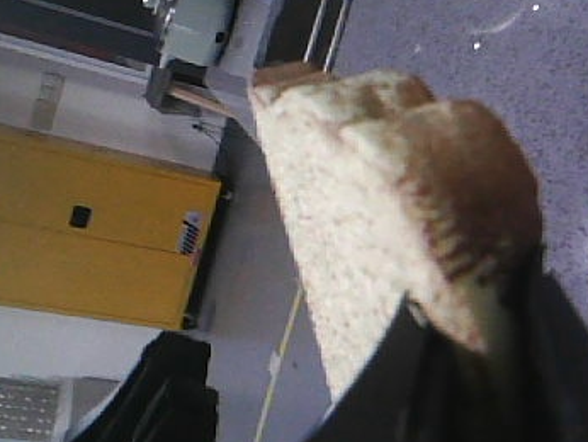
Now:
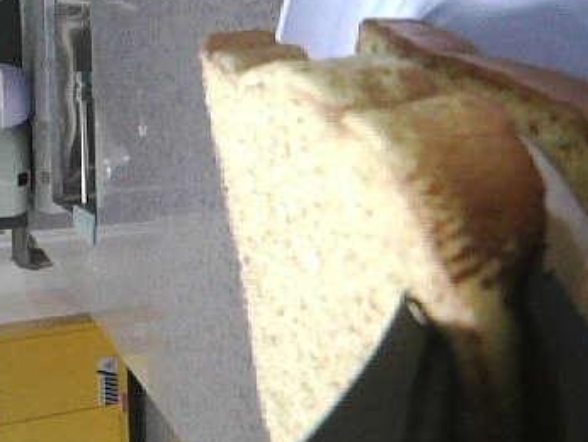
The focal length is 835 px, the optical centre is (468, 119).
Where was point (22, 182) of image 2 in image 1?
[218, 40]
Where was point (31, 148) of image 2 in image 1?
[235, 14]
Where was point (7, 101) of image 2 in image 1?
out of view
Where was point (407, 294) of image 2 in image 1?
moved
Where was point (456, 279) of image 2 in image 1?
moved
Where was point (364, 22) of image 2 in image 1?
out of view
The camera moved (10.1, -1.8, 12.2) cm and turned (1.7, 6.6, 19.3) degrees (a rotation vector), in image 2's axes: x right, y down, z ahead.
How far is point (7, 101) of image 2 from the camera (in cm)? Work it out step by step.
In image 1: out of view, so can't triangulate
Estimated depth ≈ 164.1 cm
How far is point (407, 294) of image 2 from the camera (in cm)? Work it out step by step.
In image 1: it moved, so can't triangulate
Estimated depth ≈ 10.6 cm
